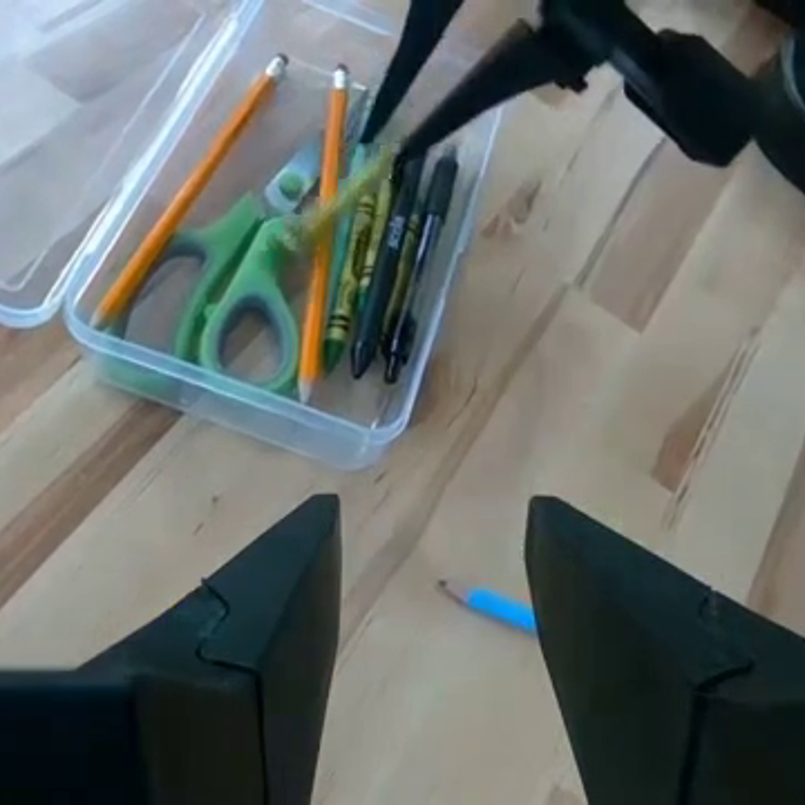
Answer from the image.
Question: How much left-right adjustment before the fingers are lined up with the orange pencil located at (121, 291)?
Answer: The left/right gap between the gripper fingers and the orange pencil located at (121, 291) measures 4.2 inches left.

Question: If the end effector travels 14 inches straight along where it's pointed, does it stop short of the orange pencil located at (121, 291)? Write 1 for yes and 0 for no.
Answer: 0

